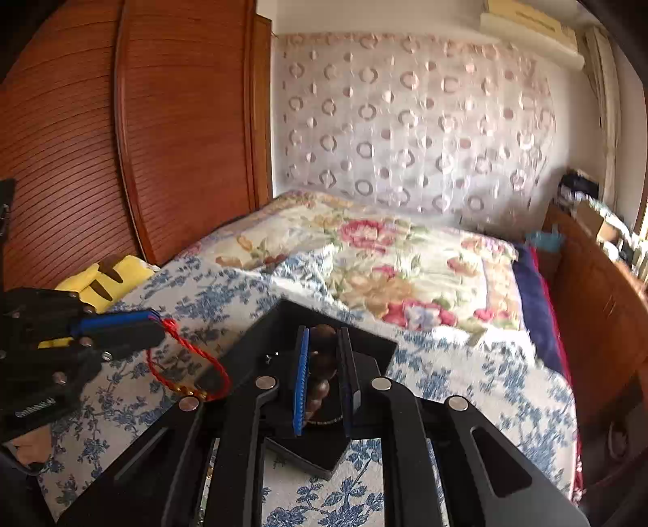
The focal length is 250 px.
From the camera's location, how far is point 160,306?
0.317 meters

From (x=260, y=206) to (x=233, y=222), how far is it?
0.344 metres

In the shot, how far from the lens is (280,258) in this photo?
947 mm

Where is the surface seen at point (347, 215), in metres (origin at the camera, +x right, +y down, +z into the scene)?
(0.129, -0.304, 1.287)

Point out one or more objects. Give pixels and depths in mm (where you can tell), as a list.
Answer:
- wooden wardrobe [82,142]
- black box [372,344]: 215 mm

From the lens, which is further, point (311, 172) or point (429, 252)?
point (311, 172)

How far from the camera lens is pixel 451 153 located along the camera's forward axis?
154.0 cm

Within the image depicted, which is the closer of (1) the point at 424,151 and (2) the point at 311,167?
(1) the point at 424,151

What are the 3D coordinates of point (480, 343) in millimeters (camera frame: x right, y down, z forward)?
(433, 193, 566)

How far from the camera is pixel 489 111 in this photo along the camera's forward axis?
1.212 meters

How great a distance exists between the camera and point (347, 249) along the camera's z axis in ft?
3.308

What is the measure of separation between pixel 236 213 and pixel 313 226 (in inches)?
17.14

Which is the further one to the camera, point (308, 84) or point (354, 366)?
point (308, 84)

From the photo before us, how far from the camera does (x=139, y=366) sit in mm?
229

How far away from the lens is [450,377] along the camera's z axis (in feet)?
0.751

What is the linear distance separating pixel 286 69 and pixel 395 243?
1.847 metres

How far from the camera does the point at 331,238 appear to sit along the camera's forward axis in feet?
3.573

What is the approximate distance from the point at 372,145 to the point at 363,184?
343 mm
